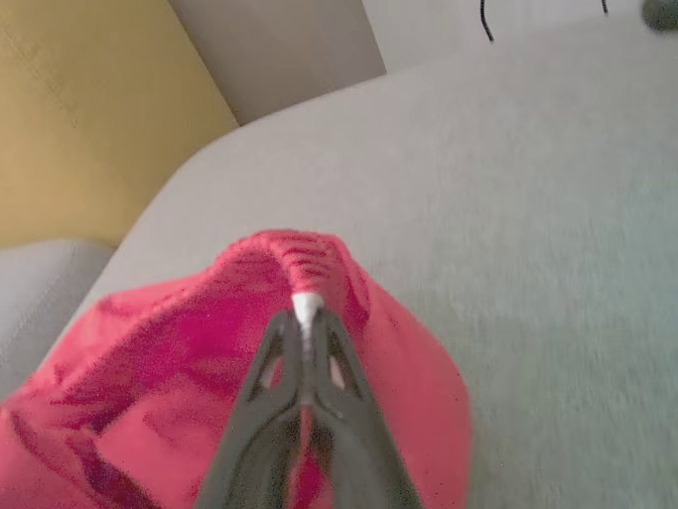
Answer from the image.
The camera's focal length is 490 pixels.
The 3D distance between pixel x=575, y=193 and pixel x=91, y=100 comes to 0.537 meters.
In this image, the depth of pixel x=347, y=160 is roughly 0.373 meters.
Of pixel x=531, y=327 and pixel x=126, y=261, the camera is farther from pixel x=126, y=261.
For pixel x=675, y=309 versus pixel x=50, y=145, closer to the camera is pixel x=675, y=309.
